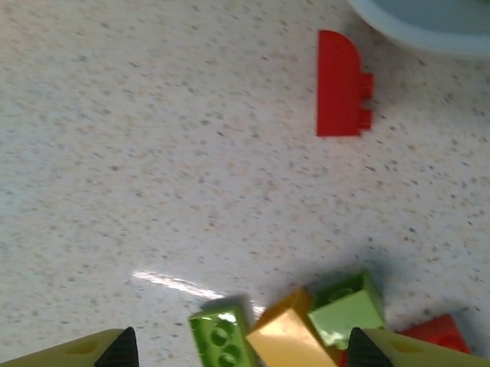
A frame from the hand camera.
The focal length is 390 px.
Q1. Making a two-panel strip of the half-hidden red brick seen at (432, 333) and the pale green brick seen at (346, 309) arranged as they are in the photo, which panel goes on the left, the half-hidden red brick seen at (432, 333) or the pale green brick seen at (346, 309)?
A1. the pale green brick

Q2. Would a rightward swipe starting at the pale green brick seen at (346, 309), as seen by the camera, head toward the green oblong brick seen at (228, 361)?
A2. no

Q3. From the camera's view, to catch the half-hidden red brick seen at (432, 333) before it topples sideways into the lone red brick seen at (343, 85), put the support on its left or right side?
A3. left

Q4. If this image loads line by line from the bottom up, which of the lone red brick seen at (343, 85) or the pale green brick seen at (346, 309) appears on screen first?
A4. the pale green brick

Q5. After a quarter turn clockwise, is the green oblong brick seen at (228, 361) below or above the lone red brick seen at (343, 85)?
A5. above

